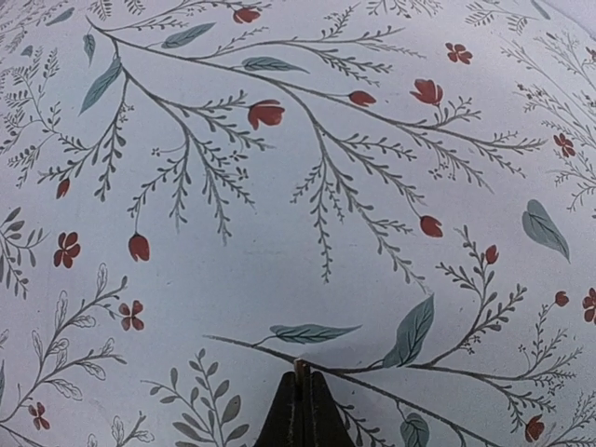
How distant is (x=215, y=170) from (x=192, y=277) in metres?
0.042

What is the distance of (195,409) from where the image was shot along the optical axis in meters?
0.094

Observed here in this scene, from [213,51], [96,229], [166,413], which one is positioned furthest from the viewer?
[213,51]

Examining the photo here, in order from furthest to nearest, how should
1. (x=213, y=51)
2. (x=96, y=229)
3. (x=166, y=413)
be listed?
(x=213, y=51) > (x=96, y=229) > (x=166, y=413)

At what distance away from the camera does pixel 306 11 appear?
149 mm

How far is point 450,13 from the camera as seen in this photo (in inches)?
5.87

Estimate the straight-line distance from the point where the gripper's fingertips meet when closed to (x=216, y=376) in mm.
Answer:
30

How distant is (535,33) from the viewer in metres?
0.148

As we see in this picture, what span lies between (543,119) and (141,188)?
0.196 m

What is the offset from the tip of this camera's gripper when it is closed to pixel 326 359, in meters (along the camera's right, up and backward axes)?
(0.008, 0.006, -0.005)

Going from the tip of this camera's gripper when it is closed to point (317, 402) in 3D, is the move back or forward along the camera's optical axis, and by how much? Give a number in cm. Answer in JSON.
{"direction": "back", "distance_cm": 2.1}

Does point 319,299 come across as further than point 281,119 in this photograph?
No

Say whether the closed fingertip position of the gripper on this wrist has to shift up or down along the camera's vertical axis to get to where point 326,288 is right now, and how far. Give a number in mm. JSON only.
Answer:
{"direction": "up", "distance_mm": 30}

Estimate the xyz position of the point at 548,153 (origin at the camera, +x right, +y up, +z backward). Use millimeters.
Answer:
(122, 33, -119)

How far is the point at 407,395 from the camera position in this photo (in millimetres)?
93

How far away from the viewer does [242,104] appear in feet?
0.424

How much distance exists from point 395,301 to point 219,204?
72mm

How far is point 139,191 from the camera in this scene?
0.119 metres

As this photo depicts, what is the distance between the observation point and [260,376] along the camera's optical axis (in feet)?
0.319

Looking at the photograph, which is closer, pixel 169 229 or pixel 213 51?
pixel 169 229

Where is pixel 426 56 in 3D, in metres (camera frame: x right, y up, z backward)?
(0.064, 0.083, -0.137)

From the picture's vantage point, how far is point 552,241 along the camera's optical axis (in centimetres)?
10.7

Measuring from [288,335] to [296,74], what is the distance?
10.9 centimetres

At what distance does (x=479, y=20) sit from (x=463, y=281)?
0.533 feet

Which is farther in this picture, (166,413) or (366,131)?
(366,131)

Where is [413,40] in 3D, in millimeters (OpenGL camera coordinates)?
(59, 95, -140)

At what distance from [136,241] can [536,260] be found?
0.530 feet
